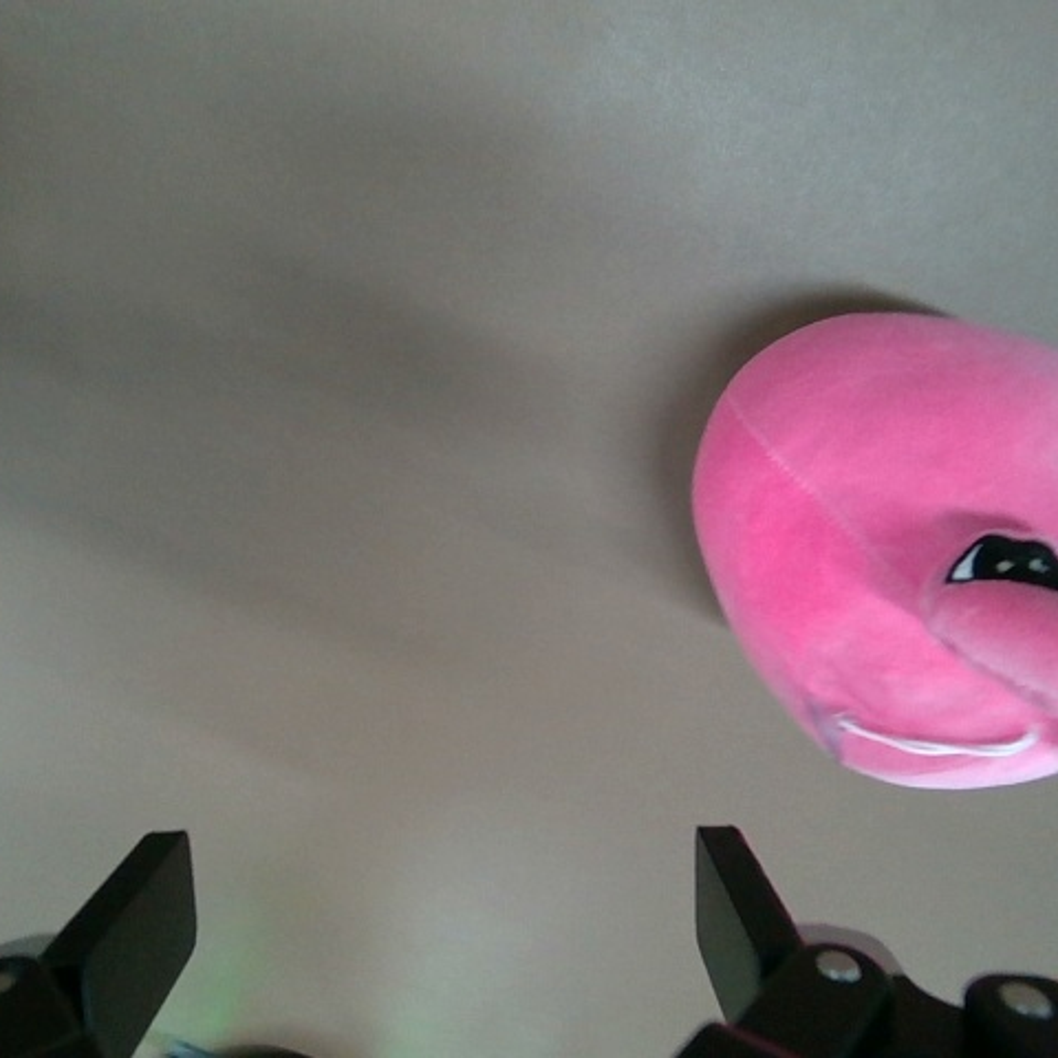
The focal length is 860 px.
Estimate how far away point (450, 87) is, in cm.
32.0
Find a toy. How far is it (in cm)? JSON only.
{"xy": [893, 554], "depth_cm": 25.0}
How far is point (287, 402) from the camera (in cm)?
38.2
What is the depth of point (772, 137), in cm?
31.8
